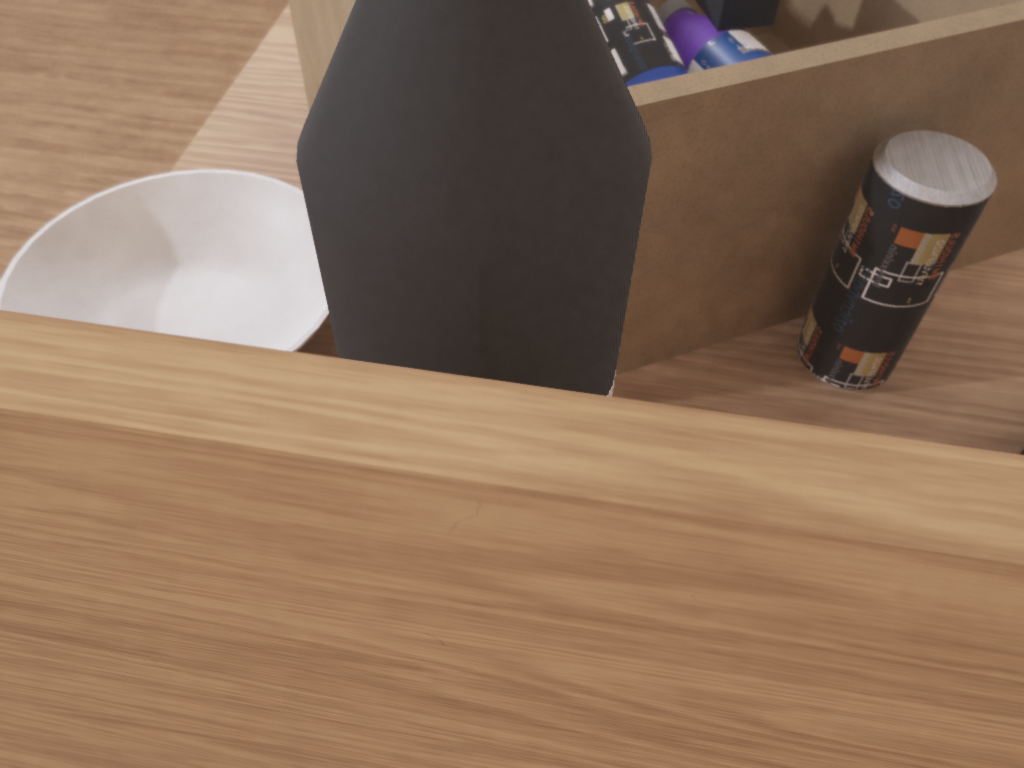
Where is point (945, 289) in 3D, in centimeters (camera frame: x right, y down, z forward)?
(26.4, -5.8, 51.6)

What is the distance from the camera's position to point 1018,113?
1.424 ft

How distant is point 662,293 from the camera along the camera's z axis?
0.430 metres

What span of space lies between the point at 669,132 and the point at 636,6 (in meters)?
0.193

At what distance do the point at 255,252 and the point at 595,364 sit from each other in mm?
342

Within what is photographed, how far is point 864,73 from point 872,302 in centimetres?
10.7

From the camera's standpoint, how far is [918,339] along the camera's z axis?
489 millimetres

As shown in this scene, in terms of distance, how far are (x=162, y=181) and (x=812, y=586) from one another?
0.481m

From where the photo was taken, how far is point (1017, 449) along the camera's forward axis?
440 millimetres

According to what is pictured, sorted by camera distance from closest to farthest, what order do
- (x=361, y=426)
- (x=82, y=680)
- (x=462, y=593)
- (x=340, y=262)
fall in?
1. (x=361, y=426)
2. (x=462, y=593)
3. (x=340, y=262)
4. (x=82, y=680)

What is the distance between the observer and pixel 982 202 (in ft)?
1.198

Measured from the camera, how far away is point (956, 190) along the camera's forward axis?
1.185ft

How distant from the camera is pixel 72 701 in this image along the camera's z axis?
0.875 ft

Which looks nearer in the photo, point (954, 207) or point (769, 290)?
point (954, 207)

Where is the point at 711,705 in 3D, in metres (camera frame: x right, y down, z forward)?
(0.042, 0.068, 0.180)

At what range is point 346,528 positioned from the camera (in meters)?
0.147

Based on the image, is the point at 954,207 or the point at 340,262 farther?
the point at 954,207
